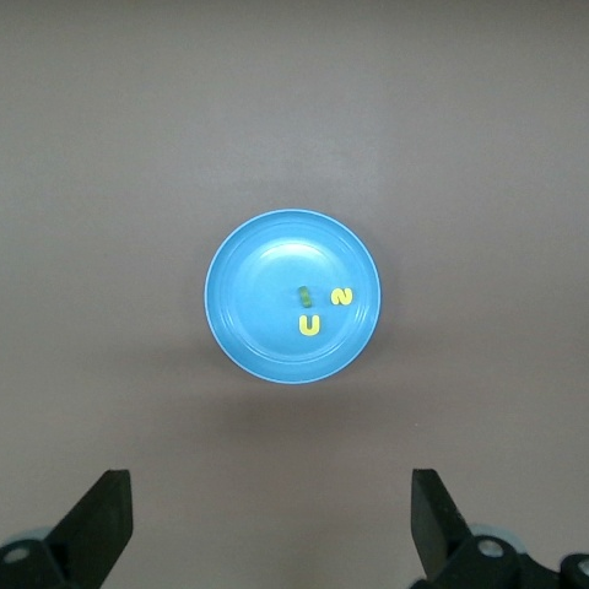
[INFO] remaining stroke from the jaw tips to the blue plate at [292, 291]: 39.1 centimetres
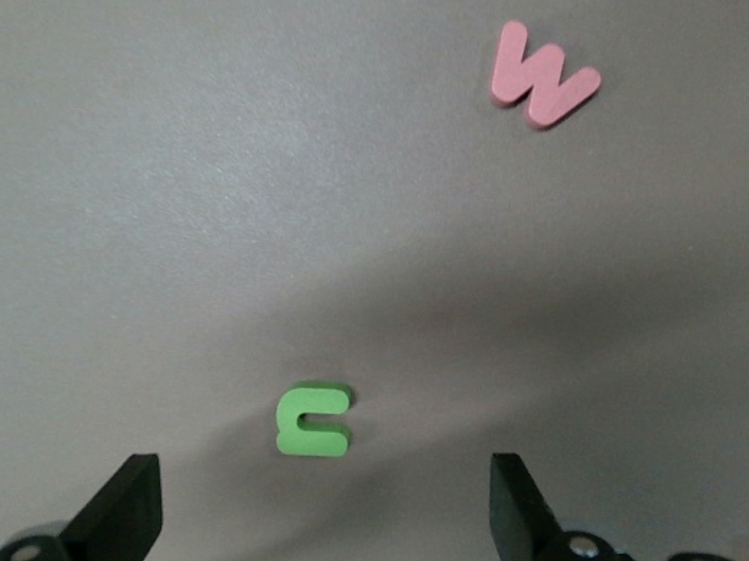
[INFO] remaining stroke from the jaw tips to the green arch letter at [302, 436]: 2.1 centimetres
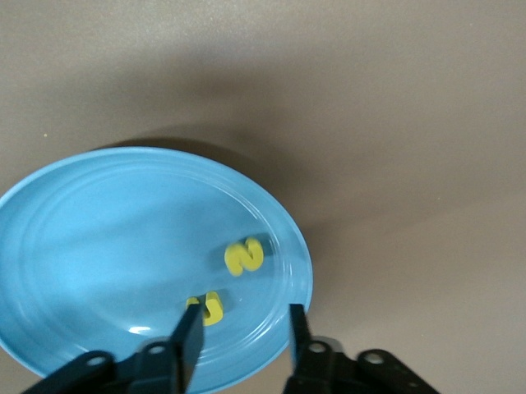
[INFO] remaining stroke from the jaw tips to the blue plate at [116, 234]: 3.3 centimetres
